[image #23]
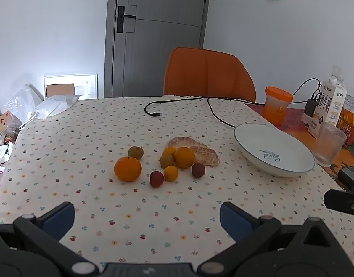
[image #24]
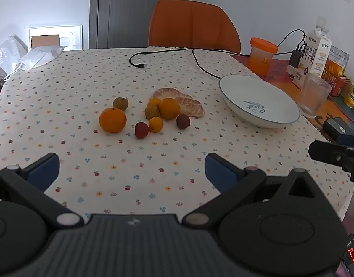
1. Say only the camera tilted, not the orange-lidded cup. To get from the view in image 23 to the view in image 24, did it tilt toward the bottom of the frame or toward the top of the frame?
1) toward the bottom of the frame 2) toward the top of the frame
1
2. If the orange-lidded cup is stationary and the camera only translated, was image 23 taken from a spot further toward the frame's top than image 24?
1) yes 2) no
1
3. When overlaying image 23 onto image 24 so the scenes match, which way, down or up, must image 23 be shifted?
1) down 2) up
2
